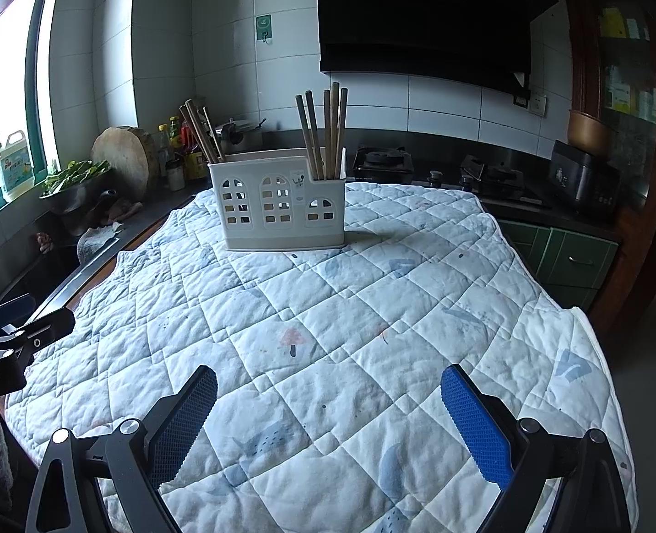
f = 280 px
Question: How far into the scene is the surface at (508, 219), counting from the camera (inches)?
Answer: 27.5 in

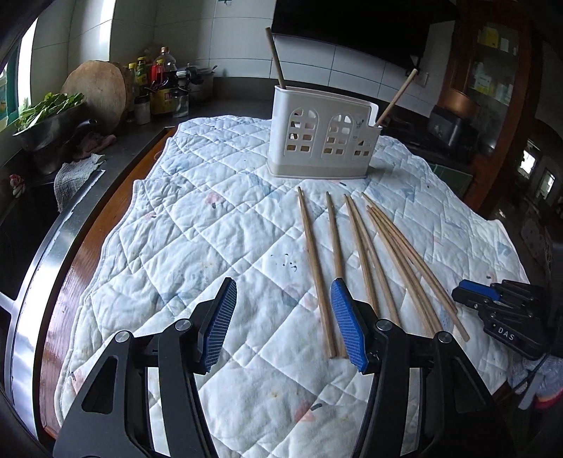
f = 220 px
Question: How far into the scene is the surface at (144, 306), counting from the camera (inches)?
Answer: 6.3 in

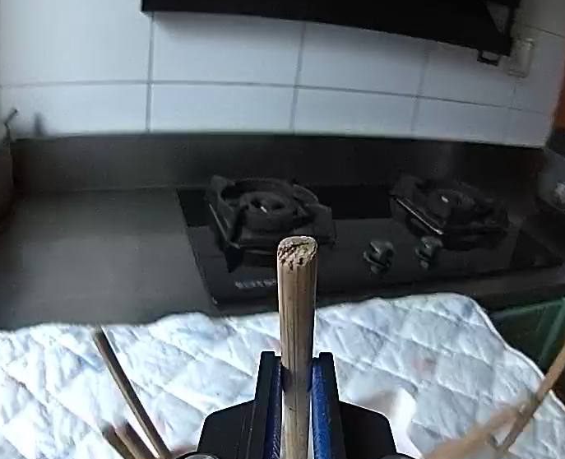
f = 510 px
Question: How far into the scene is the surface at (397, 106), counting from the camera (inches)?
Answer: 47.4 in

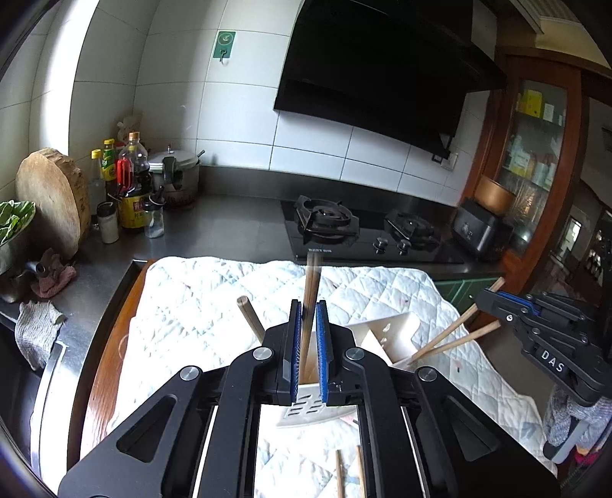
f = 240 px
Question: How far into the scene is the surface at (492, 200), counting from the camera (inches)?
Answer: 32.9 in

